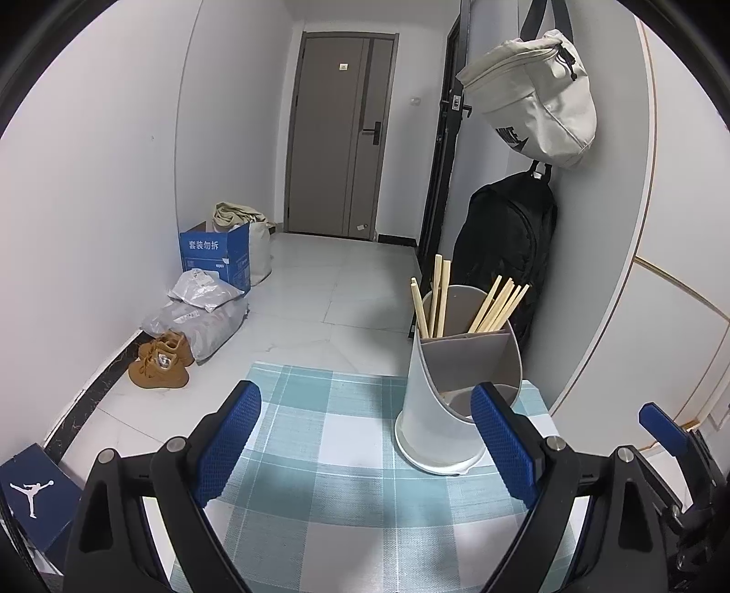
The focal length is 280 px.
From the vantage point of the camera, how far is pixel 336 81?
1.792 meters

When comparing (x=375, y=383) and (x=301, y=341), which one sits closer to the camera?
(x=375, y=383)

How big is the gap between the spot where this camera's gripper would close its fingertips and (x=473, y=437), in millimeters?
158

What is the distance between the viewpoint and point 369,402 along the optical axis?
35.7 centimetres

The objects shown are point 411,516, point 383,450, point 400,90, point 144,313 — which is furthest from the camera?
point 400,90

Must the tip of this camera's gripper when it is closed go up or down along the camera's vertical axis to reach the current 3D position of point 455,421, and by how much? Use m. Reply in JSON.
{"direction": "down", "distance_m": 0.057}

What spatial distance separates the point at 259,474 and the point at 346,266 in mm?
1731

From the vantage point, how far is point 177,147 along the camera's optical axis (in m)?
0.894

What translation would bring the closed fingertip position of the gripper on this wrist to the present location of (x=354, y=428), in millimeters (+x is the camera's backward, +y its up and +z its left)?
(-186, -104, 12)

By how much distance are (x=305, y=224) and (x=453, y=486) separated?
2.539m

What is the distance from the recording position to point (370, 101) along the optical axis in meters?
1.878

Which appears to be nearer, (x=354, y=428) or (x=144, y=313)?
(x=354, y=428)

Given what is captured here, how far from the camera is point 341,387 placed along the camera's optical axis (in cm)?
37.4

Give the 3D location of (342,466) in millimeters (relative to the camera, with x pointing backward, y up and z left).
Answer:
(-267, -165, 23)

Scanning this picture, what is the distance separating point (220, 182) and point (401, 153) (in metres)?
1.488

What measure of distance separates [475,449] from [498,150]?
0.862 m

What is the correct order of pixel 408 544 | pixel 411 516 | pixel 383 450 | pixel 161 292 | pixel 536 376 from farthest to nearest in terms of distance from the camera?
pixel 161 292 > pixel 536 376 > pixel 383 450 > pixel 411 516 > pixel 408 544

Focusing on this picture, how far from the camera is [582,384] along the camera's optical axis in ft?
1.189

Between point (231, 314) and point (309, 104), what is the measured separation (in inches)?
78.14

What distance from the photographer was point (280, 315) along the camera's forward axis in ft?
4.189

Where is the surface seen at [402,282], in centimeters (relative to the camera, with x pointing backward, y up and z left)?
(-177.2, 18.9, -24.1)

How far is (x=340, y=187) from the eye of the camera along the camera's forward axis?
2300 millimetres

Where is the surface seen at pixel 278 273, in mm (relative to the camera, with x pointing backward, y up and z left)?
(-1691, 242, 531)

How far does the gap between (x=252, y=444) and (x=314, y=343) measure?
864 millimetres

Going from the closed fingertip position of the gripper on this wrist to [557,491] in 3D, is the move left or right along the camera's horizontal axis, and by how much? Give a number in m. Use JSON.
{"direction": "right", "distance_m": 0.048}

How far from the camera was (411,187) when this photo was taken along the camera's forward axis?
2242 millimetres

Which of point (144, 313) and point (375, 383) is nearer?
point (375, 383)
